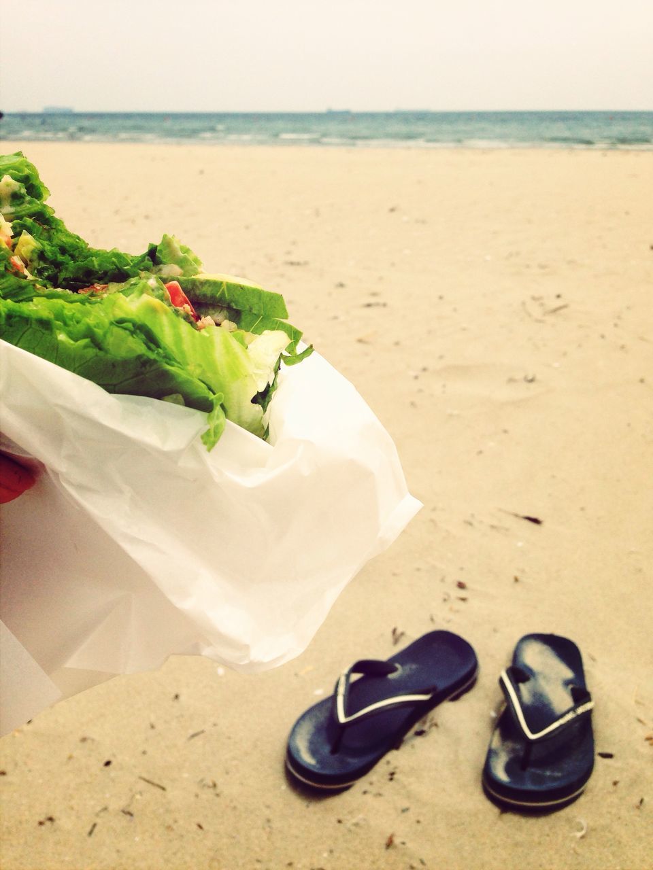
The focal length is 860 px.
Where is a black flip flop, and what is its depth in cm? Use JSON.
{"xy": [376, 709], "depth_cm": 95.4}
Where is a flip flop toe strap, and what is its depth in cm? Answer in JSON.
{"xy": [376, 705], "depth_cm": 96.2}
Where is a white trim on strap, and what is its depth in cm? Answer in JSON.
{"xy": [371, 707], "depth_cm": 96.1}
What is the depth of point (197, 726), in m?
1.00
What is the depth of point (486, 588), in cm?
117.9
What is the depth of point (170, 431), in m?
0.60
